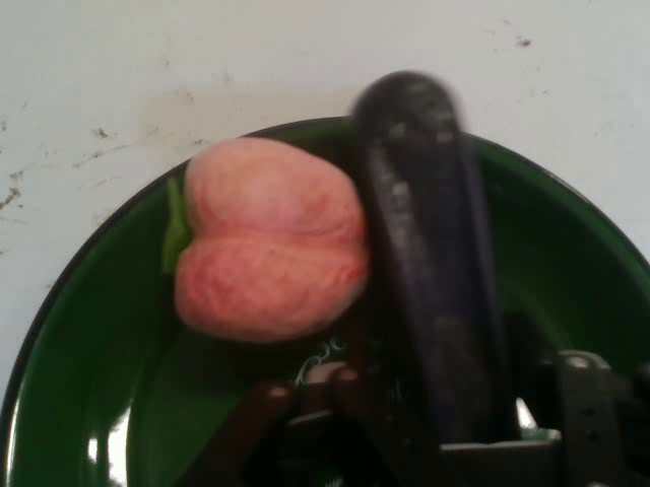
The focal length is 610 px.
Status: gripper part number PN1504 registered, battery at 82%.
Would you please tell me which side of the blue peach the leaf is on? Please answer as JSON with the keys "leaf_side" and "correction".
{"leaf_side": "left", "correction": "The peach is pink, not blue."}
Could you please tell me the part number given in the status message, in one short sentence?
The part number is PN1504.
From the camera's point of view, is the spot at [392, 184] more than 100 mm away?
yep
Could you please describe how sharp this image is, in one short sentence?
The image is rather soft and slightly blurry.
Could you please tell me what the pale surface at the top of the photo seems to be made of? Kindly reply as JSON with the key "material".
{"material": "unclear; it looks like a hard, white painted surface with scuffs"}
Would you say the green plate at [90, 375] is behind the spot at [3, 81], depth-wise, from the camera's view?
nope
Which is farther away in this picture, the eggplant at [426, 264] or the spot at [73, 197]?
spot at [73, 197]
